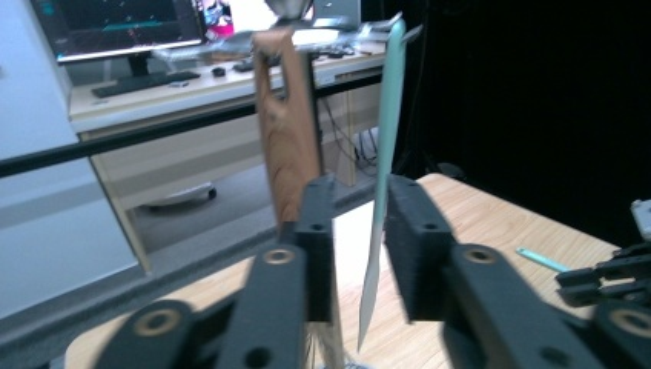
Query: Tell me the distance from the viewpoint to the wooden handle. Report lengths in m. Digits only.
Result: 0.140
